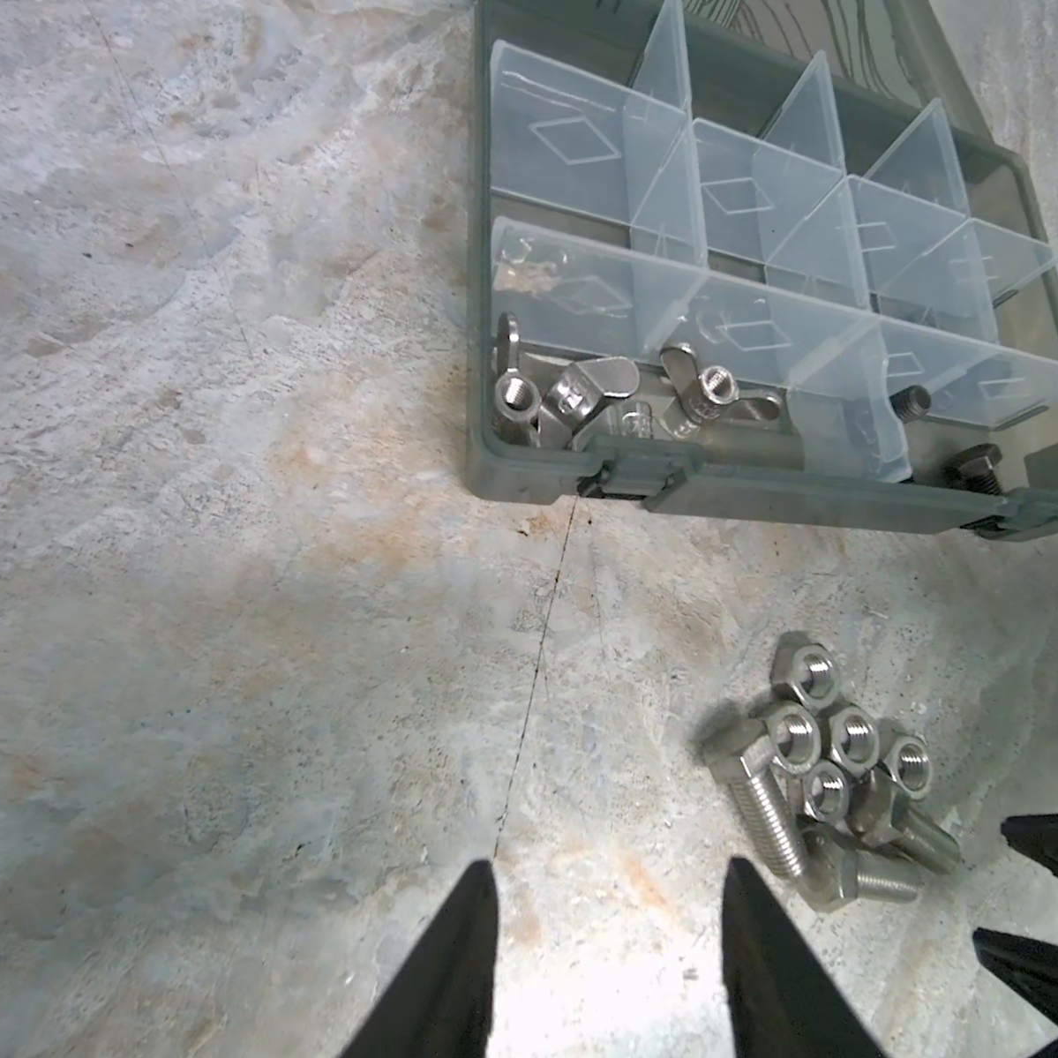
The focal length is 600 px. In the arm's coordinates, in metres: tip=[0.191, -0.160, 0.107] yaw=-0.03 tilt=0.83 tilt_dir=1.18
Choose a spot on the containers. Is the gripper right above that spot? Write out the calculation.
Containers: pixel (784, 495)
Spot straight below the gripper: (482, 815)
Offset right in the picture ≈ 0.096 m
Offset up in the picture ≈ 0.099 m
Picture right, in the arm's axes = (cos(yaw), sin(yaw)) = (cos(-0.03), sin(-0.03)) = (1.000, -0.030)
Picture up, in the arm's axes = (-sin(yaw), cos(yaw)) = (0.030, 1.000)
Move = offset right × picture right + offset up × picture up = 0.096 × (1.000, -0.030) + 0.099 × (0.030, 1.000) = (0.099, 0.096) m
Goal = tip + move = (0.191, -0.160) + (0.099, 0.096) = (0.290, -0.064) m
Distance to move = √(0.099² + 0.096²) = 0.138 m
Lined up (within 0.02 m)? 0.138 ≥ 0.02, so no
